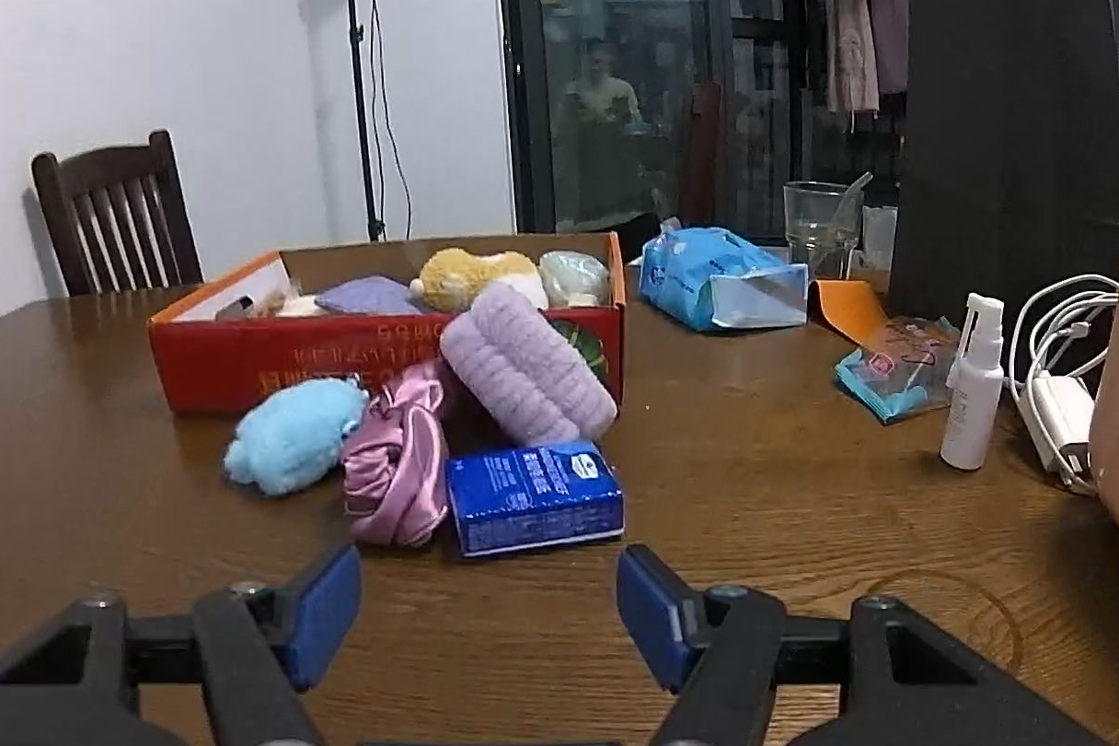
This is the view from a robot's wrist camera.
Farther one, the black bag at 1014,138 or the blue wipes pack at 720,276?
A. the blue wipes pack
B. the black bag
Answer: A
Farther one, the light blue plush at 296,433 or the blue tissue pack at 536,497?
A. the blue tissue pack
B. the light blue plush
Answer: B
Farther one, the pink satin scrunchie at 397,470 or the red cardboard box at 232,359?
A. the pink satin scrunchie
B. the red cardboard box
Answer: B
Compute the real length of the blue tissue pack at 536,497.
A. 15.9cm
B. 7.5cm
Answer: B
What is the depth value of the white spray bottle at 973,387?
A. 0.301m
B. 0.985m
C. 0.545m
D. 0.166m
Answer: A
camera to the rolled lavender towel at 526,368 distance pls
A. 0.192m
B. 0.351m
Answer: B
